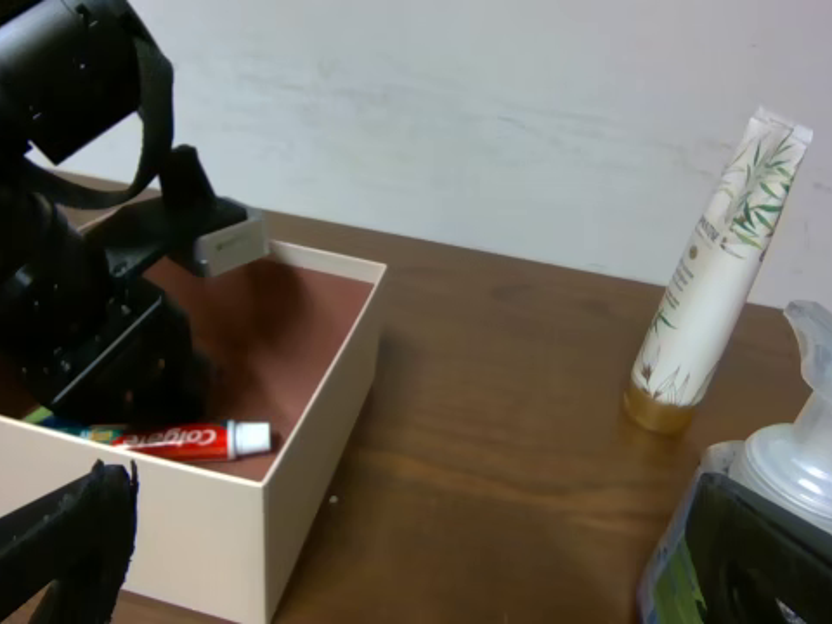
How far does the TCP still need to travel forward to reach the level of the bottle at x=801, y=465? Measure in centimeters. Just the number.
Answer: 7.5
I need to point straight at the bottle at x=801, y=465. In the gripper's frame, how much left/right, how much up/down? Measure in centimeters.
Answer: 12.9 to the right; 5.2 down
